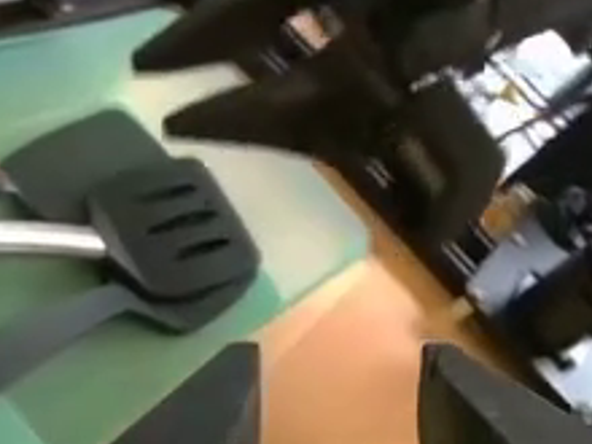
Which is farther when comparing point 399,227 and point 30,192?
point 399,227

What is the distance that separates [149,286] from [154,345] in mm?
30

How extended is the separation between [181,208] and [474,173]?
0.738ft

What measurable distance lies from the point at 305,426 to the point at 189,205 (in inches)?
5.51

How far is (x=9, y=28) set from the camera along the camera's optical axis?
1.641ft

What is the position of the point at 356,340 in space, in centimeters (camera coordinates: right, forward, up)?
(3.7, 54.5, -7.4)

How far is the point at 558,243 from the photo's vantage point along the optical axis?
0.72 metres

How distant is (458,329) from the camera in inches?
24.38

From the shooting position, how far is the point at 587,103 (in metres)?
0.90

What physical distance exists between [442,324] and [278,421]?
189 millimetres

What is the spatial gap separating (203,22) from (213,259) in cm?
18.1

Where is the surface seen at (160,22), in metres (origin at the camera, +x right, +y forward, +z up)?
(-0.086, 0.543, 0.124)

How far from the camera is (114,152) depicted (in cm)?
49.7

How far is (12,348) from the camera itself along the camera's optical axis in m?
0.30

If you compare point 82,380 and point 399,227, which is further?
point 399,227

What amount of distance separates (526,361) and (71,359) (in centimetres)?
34.4

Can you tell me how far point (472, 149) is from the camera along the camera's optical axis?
310 mm

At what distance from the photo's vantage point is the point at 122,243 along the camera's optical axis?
1.462 feet

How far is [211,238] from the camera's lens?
498mm

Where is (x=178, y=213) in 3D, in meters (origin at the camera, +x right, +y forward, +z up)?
(-0.067, 0.490, 0.004)
